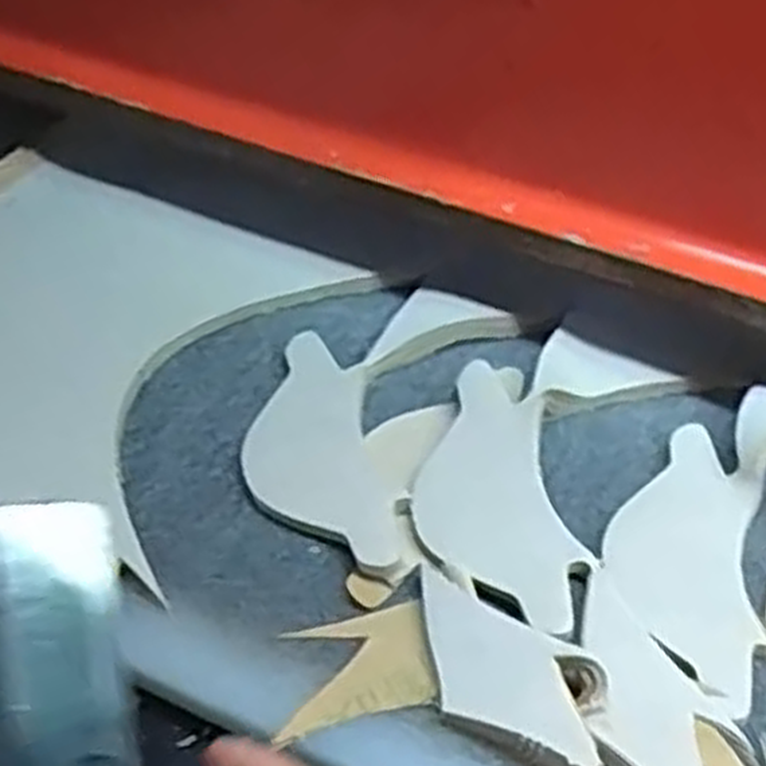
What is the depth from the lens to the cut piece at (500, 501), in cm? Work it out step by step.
Edges: (474, 362), (559, 639)
Real size across the line of sight ≈ 15.2 cm
Size in pixels = √((559 - 474)² + (639 - 362)²) = 290 px
Focal length ≈ 1030 px
Depth = focal length · real size / size in pixels = 1030 · 15.2 / 290 = 54.0 cm
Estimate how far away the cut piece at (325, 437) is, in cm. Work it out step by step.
Edges: (304, 331), (374, 574)
Real size across the line of sight ≈ 13.9 cm
Size in pixels = √((374 - 304)² + (574 - 331)²) = 253 px
Depth = focal length · real size / size in pixels = 1030 · 13.9 / 253 = 56.6 cm
